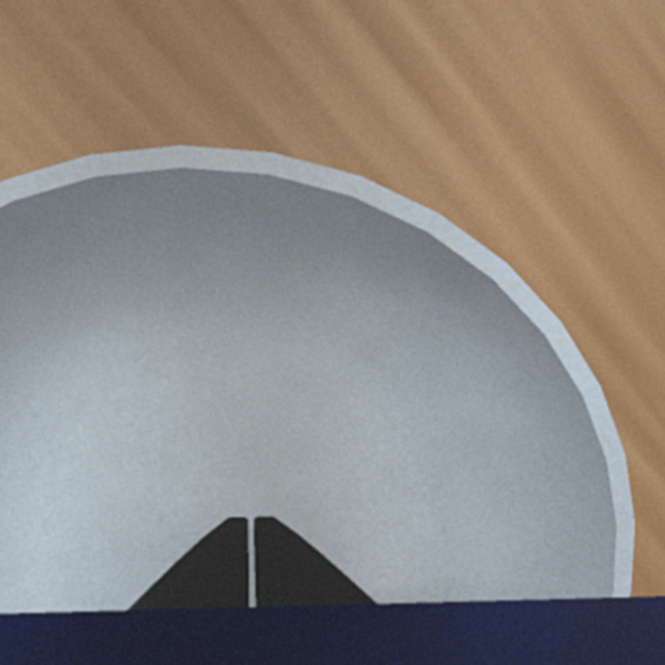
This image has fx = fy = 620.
> Along the gripper's forward direction, how far do the fingertips have left to the bowl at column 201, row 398?
A. 1 centimeter
B. 4 centimeters
C. 2 centimeters
A. 1 centimeter
> How much more must the gripper move forward for its fingers to be level with point column 49, row 35? [centimeters] No need to be exact.
1 centimeter
> Is 4 centimeters more than the distance from the fingertips to point column 524, row 150?
A. Yes
B. No
B. No
> For the bowl, what's the left/right correction for the gripper? [centimeters] No need to be exact.
1 centimeter to the left
> Tell me whether the bowl is above or below the gripper axis in the wrist view, and how far.
A. 2 centimeters down
B. 2 centimeters up
B. 2 centimeters up
> In this wrist-cam shot, is point column 49, row 35 on the left or the right side of the fingers?
A. right
B. left
B. left
> Where does point column 214, row 144 sit relative to the end effector, in its frame, along all three axes?
A. 1 centimeter to the left, then 7 centimeters down, then 1 centimeter forward
B. 1 centimeter to the left, then 7 centimeters up, then 1 centimeter forward
B. 1 centimeter to the left, then 7 centimeters up, then 1 centimeter forward
